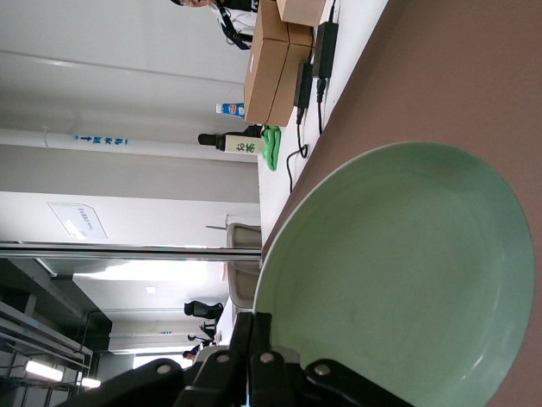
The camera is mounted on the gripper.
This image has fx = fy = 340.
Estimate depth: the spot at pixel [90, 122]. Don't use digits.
Nine feet

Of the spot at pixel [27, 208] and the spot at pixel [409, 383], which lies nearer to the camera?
The spot at pixel [409, 383]

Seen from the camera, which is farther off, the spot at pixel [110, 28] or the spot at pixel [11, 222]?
The spot at pixel [11, 222]

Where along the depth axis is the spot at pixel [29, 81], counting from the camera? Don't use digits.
Eight feet

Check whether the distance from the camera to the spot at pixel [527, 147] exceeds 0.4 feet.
Yes

